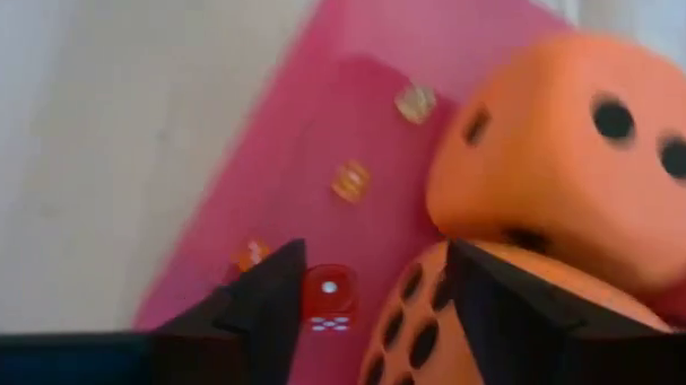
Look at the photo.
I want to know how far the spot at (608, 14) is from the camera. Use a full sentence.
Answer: The spot at (608, 14) lies at roughly 9.9 in from the camera.
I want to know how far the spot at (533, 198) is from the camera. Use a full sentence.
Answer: The spot at (533, 198) lies at roughly 5.3 in from the camera.
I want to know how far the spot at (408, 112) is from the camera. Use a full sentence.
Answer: The spot at (408, 112) lies at roughly 7.9 in from the camera.
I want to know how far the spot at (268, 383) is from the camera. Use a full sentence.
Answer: The spot at (268, 383) lies at roughly 2.8 in from the camera.
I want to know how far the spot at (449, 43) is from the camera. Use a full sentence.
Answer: The spot at (449, 43) lies at roughly 8.5 in from the camera.
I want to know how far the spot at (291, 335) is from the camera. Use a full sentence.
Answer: The spot at (291, 335) lies at roughly 3.4 in from the camera.
